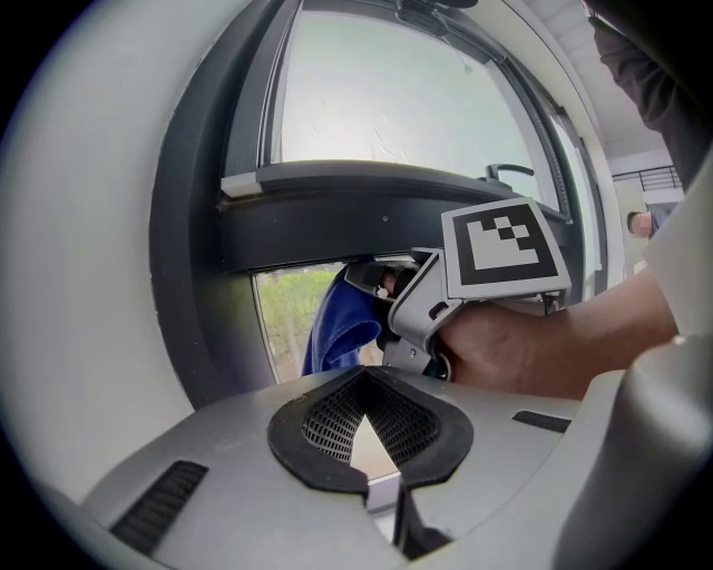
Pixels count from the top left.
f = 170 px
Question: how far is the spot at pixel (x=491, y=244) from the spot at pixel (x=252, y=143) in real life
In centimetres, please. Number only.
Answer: 20.4

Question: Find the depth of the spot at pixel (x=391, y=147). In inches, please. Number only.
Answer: 8.9

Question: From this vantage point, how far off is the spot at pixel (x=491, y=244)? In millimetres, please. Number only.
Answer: 79

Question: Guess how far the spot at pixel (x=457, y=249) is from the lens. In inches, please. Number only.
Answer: 3.5

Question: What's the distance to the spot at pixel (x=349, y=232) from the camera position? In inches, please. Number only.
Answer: 6.3

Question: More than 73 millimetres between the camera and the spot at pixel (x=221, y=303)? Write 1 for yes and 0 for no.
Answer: 1

